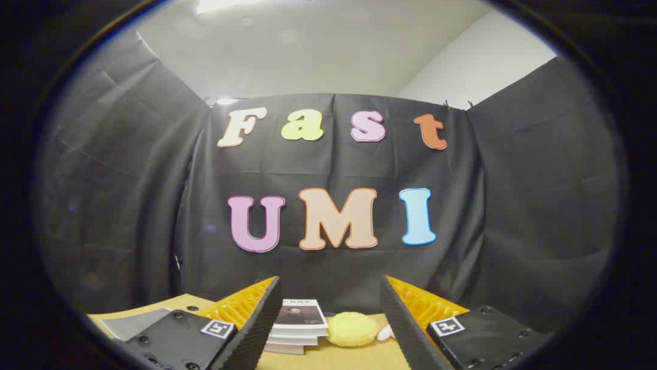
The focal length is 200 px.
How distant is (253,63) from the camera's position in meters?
1.81

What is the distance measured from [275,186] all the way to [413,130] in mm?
903

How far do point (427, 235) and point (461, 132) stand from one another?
0.83 metres

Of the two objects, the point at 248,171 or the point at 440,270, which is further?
the point at 248,171

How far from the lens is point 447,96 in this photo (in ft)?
4.73

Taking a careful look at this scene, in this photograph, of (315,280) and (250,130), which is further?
(250,130)

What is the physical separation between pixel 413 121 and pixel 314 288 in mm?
1251

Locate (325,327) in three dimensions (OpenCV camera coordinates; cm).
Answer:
(-1.2, 44.7, 41.0)

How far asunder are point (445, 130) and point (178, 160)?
1.69m

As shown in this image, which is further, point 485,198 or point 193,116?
point 193,116

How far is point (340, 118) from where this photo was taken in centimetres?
113.2

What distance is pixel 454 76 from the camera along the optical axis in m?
1.30

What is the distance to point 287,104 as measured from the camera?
3.902ft

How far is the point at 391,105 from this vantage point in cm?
118.1

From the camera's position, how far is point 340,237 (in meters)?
0.90

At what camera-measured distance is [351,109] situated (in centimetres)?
115.8

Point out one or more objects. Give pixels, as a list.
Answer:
- wooden counter [331,364]

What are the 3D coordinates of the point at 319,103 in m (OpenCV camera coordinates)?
(-0.064, -0.605, 1.180)
